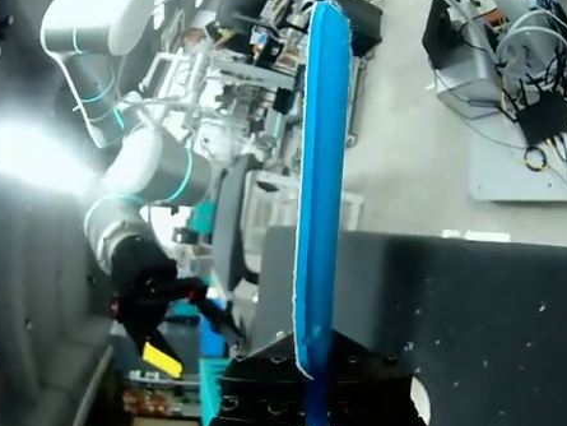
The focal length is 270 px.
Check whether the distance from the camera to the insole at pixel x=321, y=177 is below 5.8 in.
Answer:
yep
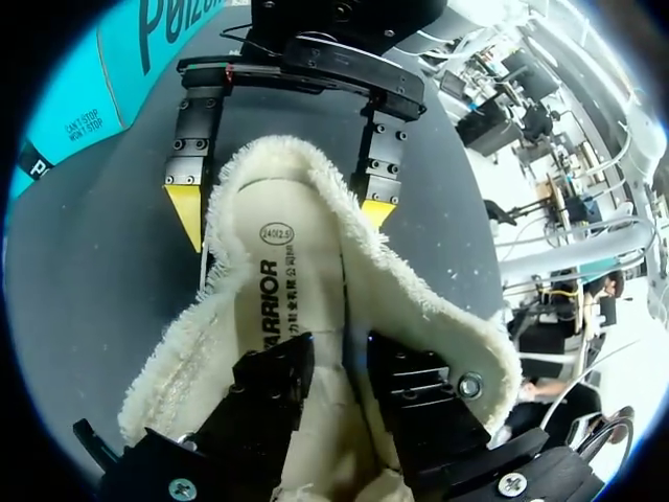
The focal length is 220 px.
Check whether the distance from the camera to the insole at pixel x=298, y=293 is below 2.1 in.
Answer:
nope
